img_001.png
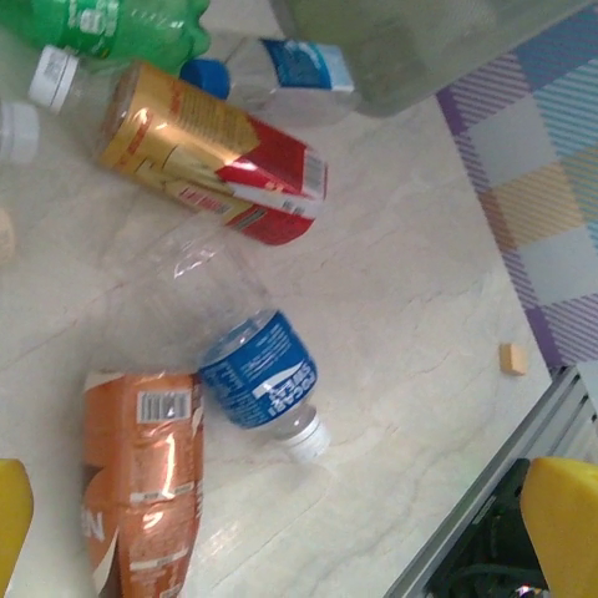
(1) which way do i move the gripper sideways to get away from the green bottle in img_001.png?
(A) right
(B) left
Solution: (A) right
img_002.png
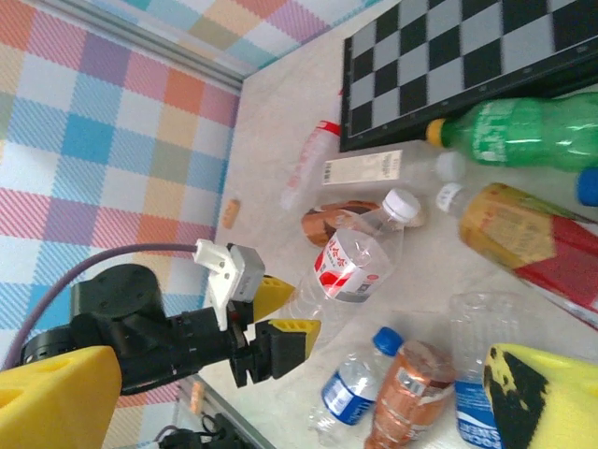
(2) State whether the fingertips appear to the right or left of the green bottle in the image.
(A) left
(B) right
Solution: (A) left
